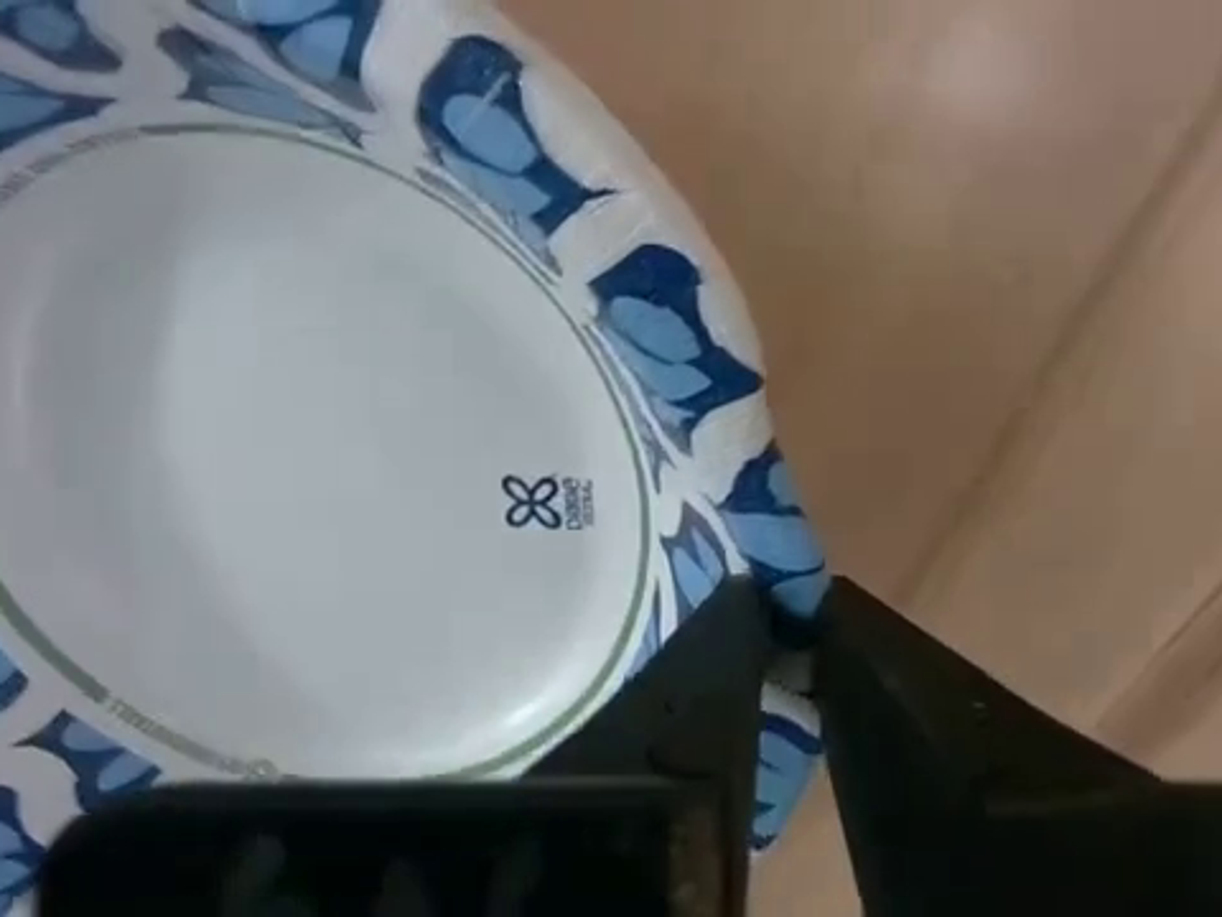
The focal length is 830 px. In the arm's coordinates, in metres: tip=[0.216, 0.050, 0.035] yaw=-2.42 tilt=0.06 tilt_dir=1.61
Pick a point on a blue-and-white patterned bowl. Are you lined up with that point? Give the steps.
Blue-and-white patterned bowl: at (334, 457)
Going straight down, the gripper lands at: (777, 460)
Offset right in the picture ≈ -0.080 m
Offset up in the picture ≈ 0.004 m
Picture right, in the arm's axes = (cos(yaw), sin(yaw)) = (cos(-2.42), sin(-2.42)) = (-0.751, -0.661)
Picture up, in the arm's axes = (-sin(yaw), cos(yaw)) = (0.661, -0.751)
Move = offset right * picture right + offset up * picture up = -0.080 * (-0.751, -0.661) + 0.004 * (0.661, -0.751) = (0.063, 0.050) m
New position = tip + move = (0.216, 0.050) + (0.063, 0.050) = (0.279, 0.100) m
Length of the move = sqrt(0.063^2 + 0.050^2) = 0.080 m
Lined up (within 0.02 m)? 0.080 >= 0.02, so no
